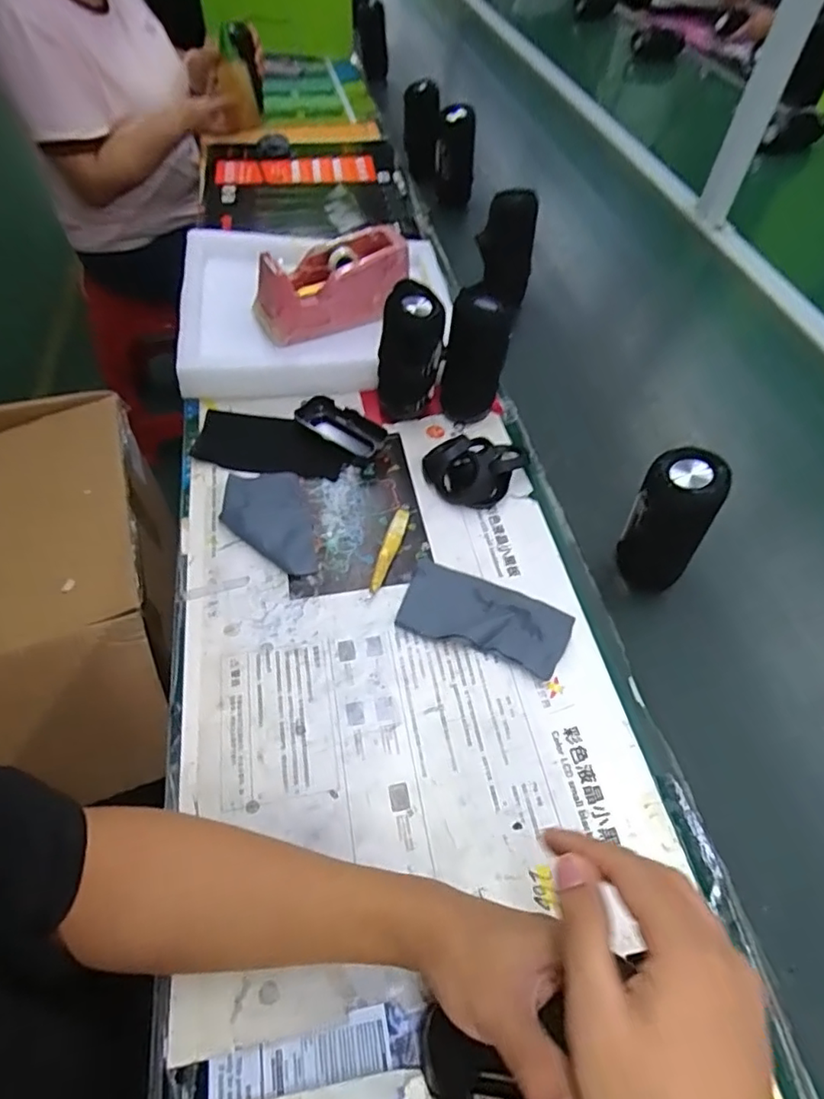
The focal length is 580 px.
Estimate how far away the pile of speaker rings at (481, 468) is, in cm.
63.1
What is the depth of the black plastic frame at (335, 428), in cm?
66.9
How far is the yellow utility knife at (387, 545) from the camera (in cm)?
58.4
